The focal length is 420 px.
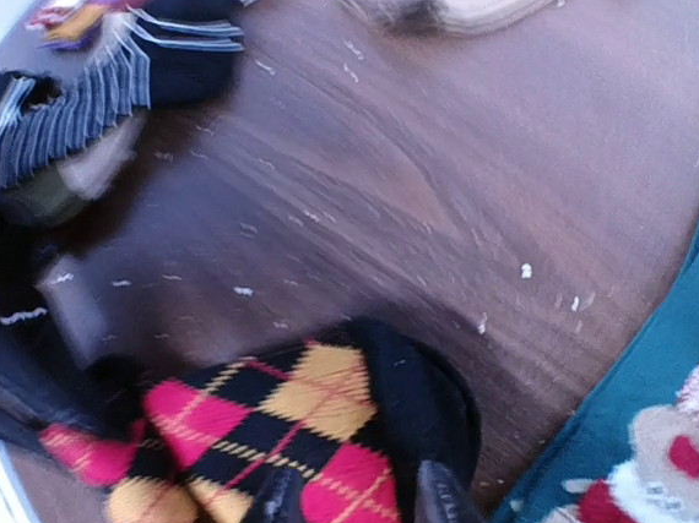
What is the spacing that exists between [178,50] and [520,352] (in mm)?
216

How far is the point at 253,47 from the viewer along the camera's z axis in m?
0.20

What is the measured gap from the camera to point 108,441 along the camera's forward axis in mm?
120

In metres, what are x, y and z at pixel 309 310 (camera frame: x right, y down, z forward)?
(-0.015, 0.018, 0.156)

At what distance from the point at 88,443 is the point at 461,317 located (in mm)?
139

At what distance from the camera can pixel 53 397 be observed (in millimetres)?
111

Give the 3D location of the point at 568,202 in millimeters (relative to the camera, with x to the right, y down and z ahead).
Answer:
(82, -22, 141)

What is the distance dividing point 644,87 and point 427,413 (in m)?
0.17

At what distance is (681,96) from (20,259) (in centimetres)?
29.4

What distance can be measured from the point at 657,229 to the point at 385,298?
109 mm

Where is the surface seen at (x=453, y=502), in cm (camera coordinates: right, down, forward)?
(2.0, 4.7, 7.1)

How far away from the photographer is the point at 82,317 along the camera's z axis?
0.615 feet

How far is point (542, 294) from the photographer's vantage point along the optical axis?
0.444 feet

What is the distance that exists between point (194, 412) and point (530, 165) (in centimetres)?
15.7

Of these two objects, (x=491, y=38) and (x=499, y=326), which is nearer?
(x=499, y=326)

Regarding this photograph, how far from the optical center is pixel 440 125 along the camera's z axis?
162 millimetres

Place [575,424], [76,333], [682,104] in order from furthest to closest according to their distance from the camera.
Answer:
[76,333] > [682,104] > [575,424]

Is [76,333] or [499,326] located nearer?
[499,326]

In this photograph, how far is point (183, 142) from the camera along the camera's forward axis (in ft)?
0.65

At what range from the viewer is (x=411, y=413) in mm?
121

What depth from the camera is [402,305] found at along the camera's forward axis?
0.15 meters

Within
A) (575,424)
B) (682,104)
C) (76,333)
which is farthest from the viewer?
(76,333)

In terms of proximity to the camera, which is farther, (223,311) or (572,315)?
(223,311)
